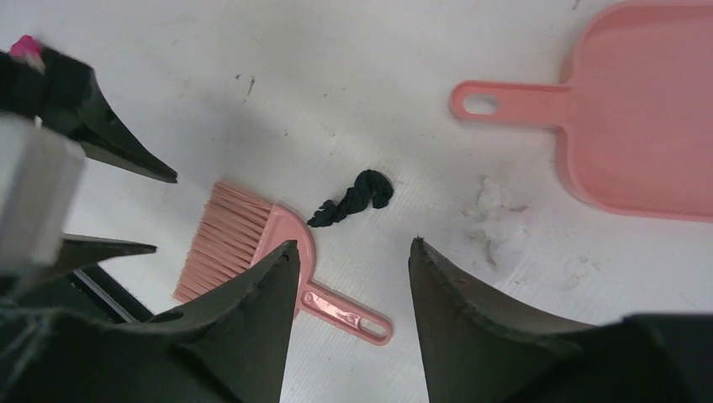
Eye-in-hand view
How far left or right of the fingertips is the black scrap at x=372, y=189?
0.014 m right

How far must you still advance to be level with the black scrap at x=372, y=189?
0.108 m

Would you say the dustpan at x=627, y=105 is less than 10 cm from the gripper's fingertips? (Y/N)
N

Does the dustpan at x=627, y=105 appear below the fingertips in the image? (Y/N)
N

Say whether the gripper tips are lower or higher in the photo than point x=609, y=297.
higher

